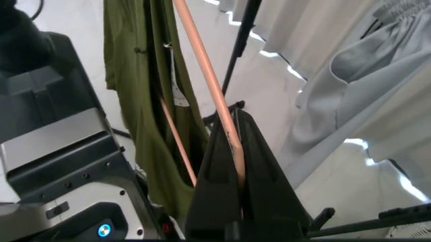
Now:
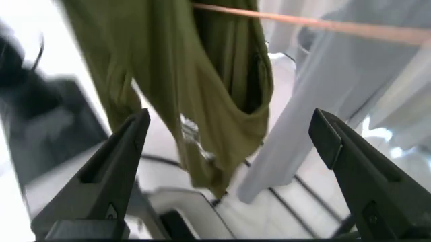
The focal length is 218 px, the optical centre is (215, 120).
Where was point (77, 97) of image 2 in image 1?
[69, 55]
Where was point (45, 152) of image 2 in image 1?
[28, 105]
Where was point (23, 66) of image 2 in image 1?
[14, 8]
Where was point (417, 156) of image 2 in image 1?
[387, 169]
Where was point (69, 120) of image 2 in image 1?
[58, 77]
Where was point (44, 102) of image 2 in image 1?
[34, 53]
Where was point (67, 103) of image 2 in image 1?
[57, 59]
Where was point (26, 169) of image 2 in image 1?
[5, 120]
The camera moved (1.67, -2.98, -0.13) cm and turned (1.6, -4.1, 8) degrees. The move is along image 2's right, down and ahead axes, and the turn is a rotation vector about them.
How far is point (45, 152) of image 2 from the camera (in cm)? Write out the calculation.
In image 1: (28, 105)
Lens distortion: small
Corrected for the turn = (28, 105) rotated by (-1.6, 4.1, -8) degrees = (54, 135)
Disparity in y = 135 − 152 = -17 px
Pixels from centre = 135 − 120 = 15 px
Depth = (focal length × move down − pixels from centre × move ahead) ÷ disparity = (218 × (-2.98) − 15 × (-0.13)) ÷ (-17) = (-649.64 − (-1.95)) ÷ (-17) = -647.69 ÷ (-17) = 38.1 cm
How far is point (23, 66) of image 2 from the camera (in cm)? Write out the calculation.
In image 1: (14, 8)
Lens distortion: too large to triangulate
Depth by eye ≈ 35.5 cm
